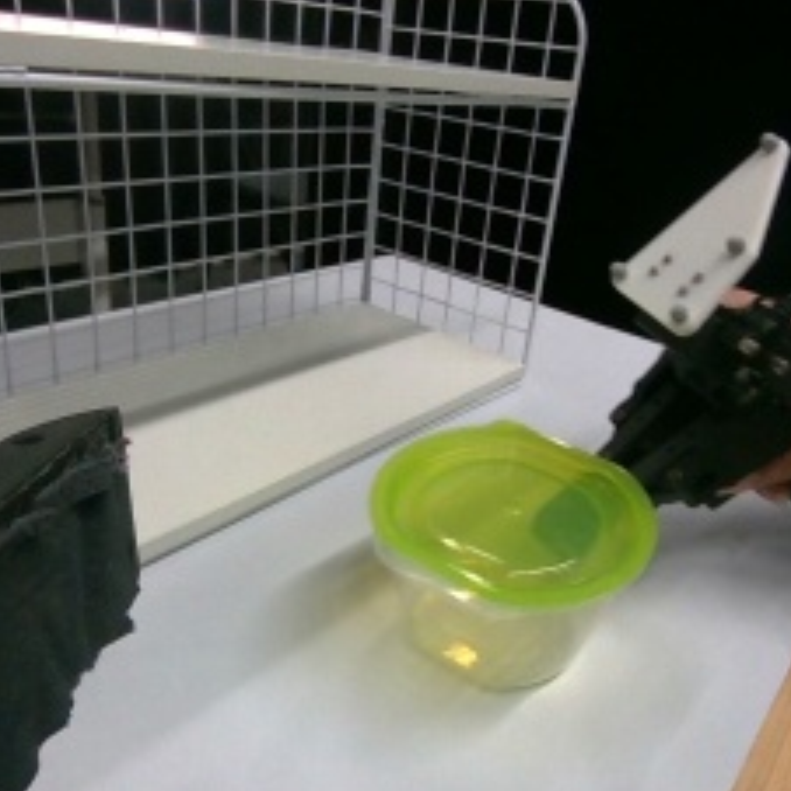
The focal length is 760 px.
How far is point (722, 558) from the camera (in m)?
0.38
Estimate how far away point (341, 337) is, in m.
0.54
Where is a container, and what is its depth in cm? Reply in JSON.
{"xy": [509, 537], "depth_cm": 29.8}
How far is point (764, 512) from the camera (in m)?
0.43
